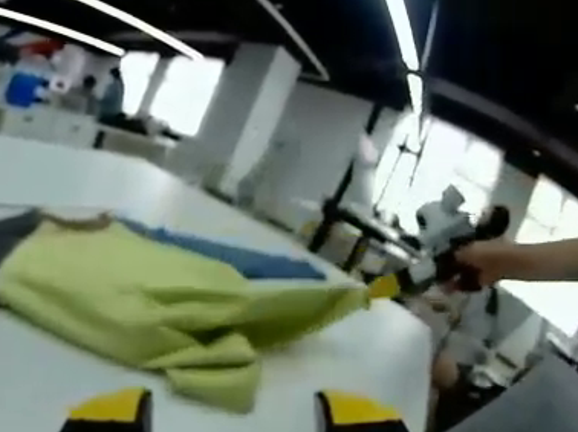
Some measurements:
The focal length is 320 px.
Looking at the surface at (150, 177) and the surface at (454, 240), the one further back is the surface at (150, 177).
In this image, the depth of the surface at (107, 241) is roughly 0.36 meters.
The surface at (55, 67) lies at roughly 4.40 meters from the camera.
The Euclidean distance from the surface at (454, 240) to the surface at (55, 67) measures 6.59 meters.
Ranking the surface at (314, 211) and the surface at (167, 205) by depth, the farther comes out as the surface at (314, 211).
